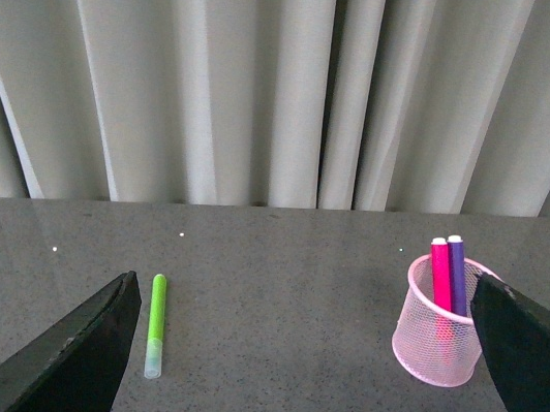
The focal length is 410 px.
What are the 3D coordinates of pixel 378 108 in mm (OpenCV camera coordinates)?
(147, -138, 589)

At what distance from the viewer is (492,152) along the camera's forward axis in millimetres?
658

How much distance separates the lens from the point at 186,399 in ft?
1.21

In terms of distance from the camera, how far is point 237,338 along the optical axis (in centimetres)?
43.4

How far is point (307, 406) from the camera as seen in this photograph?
37.3 centimetres

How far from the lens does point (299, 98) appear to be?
564mm

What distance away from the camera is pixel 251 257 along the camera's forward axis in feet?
1.82

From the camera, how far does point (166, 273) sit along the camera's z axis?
515mm

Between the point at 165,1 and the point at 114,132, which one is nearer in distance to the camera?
the point at 165,1

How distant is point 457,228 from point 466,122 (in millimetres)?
165

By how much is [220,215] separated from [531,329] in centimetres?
57.4

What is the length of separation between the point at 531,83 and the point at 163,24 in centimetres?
52.7

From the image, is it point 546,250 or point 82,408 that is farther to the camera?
point 546,250

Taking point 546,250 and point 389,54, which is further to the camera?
point 546,250

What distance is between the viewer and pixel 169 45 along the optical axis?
56.2 centimetres

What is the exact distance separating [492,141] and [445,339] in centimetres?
40.2

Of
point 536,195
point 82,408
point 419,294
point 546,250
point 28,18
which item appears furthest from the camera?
point 536,195

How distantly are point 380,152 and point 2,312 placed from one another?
52.6 centimetres

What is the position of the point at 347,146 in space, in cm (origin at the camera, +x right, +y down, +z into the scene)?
(10.7, -8.8, 61.1)

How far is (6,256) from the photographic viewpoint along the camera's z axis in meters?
0.52

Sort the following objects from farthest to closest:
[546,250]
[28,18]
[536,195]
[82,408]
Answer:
[536,195] → [546,250] → [28,18] → [82,408]

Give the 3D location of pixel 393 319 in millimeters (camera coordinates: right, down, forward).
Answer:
(135, 130, 474)

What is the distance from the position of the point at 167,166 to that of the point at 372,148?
0.32 meters
